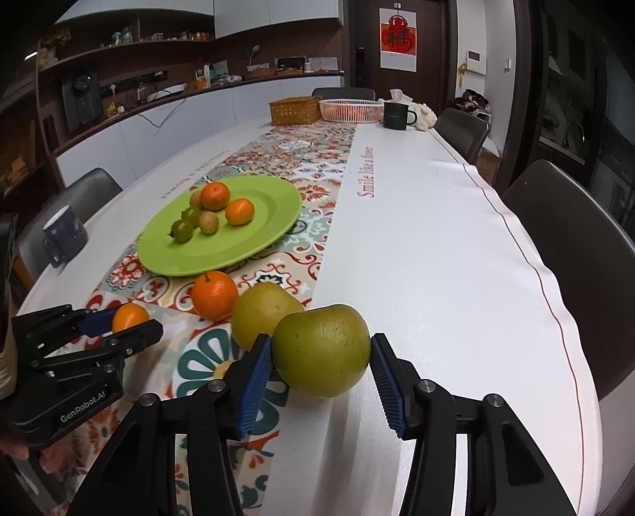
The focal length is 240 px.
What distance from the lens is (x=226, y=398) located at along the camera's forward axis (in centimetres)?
7.0

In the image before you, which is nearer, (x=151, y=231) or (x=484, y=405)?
(x=484, y=405)

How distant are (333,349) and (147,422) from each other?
77 mm

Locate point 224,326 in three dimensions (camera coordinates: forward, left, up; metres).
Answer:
(0.186, 0.079, -0.044)

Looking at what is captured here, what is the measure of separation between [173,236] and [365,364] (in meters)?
0.261

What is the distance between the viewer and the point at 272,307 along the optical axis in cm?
14.5

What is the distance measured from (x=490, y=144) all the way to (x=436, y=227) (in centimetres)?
185.8

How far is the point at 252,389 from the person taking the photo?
79 mm

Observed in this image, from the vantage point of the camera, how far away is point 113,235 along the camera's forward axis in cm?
31.1

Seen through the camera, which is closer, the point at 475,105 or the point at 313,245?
the point at 313,245

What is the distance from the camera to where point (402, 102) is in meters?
0.741

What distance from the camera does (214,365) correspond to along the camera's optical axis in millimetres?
161

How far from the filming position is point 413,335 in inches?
6.97

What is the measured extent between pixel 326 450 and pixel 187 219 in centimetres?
28.3

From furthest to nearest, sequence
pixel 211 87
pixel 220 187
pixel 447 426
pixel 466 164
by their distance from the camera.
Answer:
pixel 211 87 → pixel 466 164 → pixel 220 187 → pixel 447 426

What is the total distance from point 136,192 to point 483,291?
0.692m

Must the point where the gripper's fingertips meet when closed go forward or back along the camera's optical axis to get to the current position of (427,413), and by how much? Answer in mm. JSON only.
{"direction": "back", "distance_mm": 67}

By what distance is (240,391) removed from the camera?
0.072 metres

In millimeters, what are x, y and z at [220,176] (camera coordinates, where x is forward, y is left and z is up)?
(430, 199, 193)

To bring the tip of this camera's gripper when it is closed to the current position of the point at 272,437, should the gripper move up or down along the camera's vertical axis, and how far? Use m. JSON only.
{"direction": "down", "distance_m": 0.066}

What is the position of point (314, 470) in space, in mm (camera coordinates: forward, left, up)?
(110, 4, -117)

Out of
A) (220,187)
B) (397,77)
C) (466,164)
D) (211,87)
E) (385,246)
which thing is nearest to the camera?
(385,246)

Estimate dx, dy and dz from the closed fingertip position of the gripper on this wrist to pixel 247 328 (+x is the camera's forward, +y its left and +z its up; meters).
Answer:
(0.015, 0.047, 0.003)

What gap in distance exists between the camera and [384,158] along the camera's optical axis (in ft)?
1.518

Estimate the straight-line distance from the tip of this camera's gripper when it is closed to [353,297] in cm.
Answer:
8.2

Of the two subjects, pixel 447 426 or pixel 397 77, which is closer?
pixel 447 426

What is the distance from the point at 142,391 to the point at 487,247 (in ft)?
1.270
